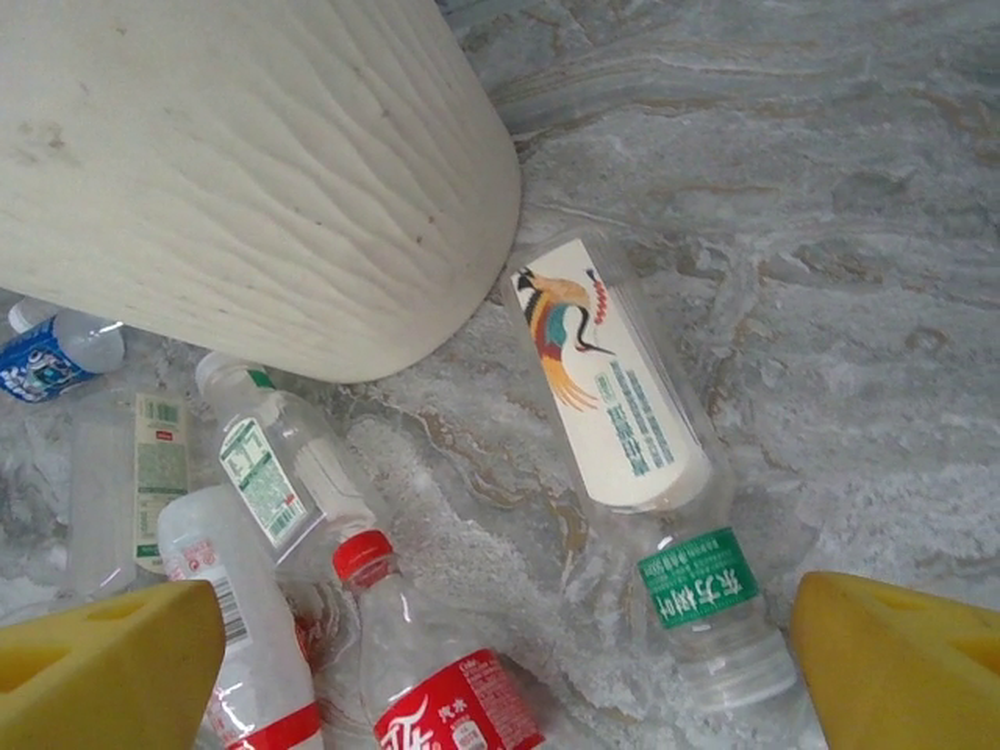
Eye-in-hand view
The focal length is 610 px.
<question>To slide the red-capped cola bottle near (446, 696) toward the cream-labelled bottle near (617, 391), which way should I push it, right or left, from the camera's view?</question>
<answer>right</answer>
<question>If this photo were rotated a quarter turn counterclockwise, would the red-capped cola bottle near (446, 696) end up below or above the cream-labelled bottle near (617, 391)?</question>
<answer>below</answer>
